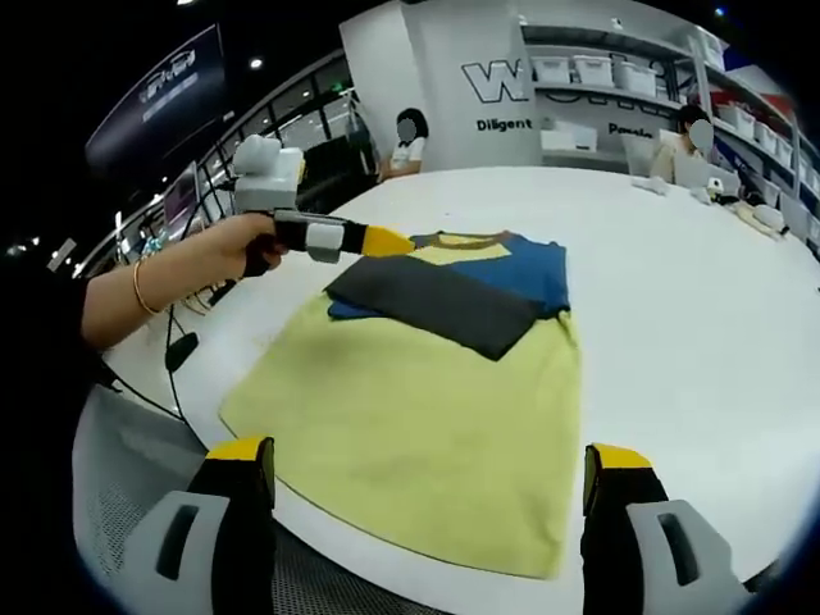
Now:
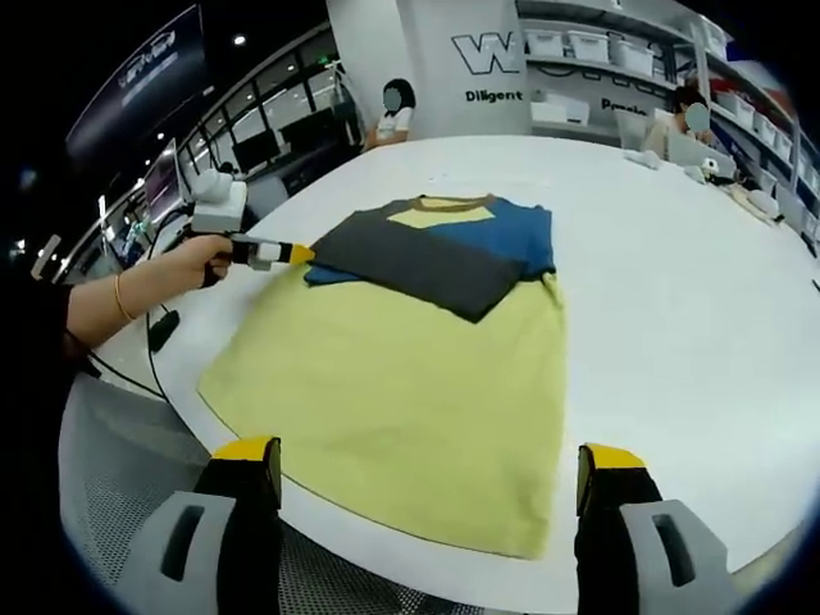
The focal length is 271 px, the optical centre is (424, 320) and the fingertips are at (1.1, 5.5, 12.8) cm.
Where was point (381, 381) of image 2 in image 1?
[404, 414]
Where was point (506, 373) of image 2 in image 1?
[524, 408]
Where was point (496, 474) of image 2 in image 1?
[512, 502]
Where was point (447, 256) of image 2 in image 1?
[467, 295]
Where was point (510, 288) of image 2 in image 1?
[528, 328]
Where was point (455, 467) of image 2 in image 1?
[473, 494]
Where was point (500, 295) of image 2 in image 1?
[519, 334]
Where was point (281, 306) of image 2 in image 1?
[304, 337]
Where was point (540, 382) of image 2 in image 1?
[556, 417]
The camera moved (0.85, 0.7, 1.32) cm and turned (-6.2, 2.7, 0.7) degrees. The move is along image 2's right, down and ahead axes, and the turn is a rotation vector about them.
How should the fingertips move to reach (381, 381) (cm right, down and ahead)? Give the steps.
In image 1: (404, 414)
Lens distortion: too large to triangulate
Depth by eye ≈ 20.7 cm
Right of the camera = (x - centre x) · depth / focal length = (381 - 424) · 20.7 / 271 = -3.3 cm
Down from the camera = (y - centre y) · depth / focal length = (381 - 320) · 20.7 / 271 = 4.7 cm
From the fingertips = (right, down, depth) - fingertips = (-3.3, 4.7, 20.7) - (1.1, 5.5, 12.8) = (-4.4, -0.8, 7.9) cm
Between the fingers? no
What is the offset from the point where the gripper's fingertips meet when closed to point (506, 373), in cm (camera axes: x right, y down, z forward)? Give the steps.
In image 1: (524, 408)
Lens distortion: small
Without the rotation = (524, 408) rotated by (6.2, -2.7, -0.7) degrees = (508, 374)
Shift in x = 508 - 506 = 2 px, too small to triangulate
Depth by eye ≈ 19.1 cm
Right of the camera ≈ 6.1 cm
Down from the camera ≈ 3.9 cm
From the fingertips = (right, down, depth) - fingertips = (6.1, 3.9, 19.1) - (1.1, 5.5, 12.8) = (5.0, -1.6, 6.3) cm
Between the fingers? no
